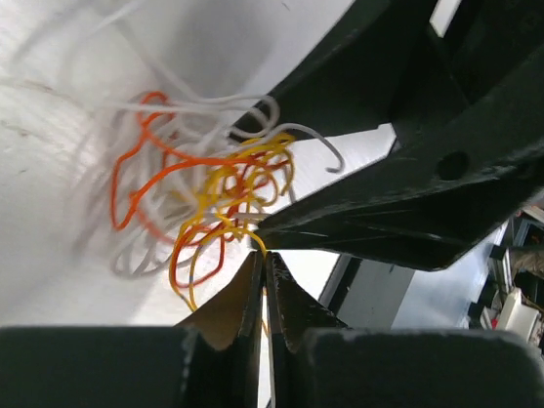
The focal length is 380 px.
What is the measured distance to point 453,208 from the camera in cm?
13.9

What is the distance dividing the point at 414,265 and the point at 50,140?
0.476 feet

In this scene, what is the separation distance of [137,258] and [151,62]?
3.23 inches

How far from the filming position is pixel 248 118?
0.538 feet

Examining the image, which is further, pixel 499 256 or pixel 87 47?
pixel 499 256

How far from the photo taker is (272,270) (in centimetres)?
11.8

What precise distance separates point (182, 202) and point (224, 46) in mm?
74

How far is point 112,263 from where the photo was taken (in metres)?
0.159

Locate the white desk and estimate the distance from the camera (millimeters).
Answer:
(32, 221), 132 millimeters

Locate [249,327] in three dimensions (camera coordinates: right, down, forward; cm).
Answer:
(-0.5, 2.5, 7.8)

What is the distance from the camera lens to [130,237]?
0.163m

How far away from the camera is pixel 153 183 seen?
0.524 ft

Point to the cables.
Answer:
(208, 200)

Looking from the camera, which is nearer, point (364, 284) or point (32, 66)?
point (32, 66)

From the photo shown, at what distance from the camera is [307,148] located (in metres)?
0.243

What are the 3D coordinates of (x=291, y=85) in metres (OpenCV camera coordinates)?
(0.008, -0.047, 0.153)

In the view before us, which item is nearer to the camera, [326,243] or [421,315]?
[326,243]

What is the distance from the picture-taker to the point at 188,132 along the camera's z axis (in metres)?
0.172

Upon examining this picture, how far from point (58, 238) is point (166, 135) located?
2.34 inches
